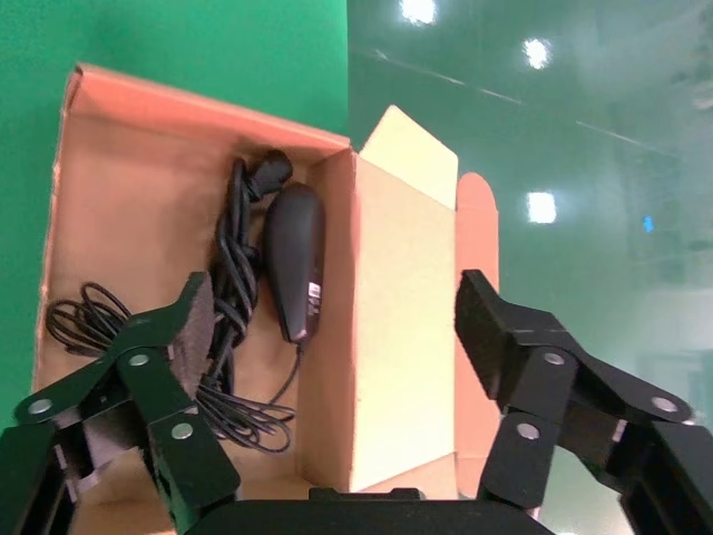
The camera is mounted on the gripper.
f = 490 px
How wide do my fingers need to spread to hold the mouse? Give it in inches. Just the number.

1.5

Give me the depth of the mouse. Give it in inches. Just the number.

12.2

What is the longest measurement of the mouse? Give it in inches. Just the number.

4.0

